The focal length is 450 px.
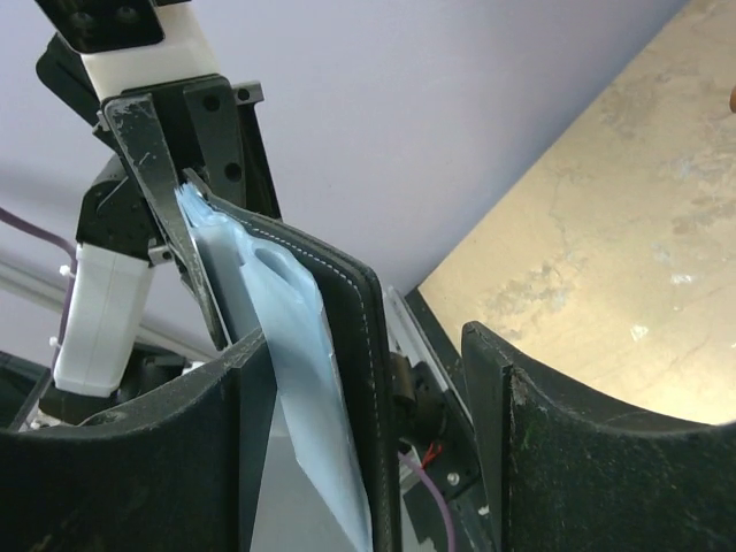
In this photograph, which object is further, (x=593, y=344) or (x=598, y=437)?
(x=593, y=344)

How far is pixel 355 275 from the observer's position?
10.9cm

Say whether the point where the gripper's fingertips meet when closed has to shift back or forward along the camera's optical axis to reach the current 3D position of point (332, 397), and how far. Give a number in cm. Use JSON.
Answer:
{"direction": "back", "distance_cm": 3.2}

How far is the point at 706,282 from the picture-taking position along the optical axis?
0.445m

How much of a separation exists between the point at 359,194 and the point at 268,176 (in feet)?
1.537

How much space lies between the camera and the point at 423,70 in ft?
2.119

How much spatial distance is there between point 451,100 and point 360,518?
66.0 cm

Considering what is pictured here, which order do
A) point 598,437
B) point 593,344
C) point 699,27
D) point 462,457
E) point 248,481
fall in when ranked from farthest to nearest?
point 699,27 > point 462,457 > point 593,344 > point 248,481 > point 598,437

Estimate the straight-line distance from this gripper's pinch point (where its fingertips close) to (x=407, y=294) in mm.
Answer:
668

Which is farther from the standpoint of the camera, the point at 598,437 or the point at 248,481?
the point at 248,481

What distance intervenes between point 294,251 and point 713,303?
46.8 centimetres

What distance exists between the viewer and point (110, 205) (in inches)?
12.30

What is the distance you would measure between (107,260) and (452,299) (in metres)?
0.490

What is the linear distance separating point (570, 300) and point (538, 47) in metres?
0.393

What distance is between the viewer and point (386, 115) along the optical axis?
0.665m

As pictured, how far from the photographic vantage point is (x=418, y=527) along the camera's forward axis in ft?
1.779

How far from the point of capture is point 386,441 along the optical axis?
0.119m

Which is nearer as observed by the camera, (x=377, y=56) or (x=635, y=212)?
(x=635, y=212)

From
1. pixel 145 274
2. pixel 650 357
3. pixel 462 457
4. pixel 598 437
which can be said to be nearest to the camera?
pixel 598 437

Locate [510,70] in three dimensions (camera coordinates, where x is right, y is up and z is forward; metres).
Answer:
(0.203, 0.320, 0.678)

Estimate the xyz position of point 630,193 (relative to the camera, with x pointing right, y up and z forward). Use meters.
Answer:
(0.320, 0.111, 0.562)

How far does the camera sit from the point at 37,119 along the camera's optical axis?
1.805 feet

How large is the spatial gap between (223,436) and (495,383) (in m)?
0.064

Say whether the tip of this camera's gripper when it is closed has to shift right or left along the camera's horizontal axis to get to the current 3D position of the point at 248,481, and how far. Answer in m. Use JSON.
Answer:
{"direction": "left", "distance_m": 0.030}

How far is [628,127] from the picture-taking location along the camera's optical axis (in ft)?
2.026

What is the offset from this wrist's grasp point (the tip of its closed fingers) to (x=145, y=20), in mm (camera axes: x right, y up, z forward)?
(-102, 133, 49)

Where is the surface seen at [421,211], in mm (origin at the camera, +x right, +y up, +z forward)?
(77, 119, 759)
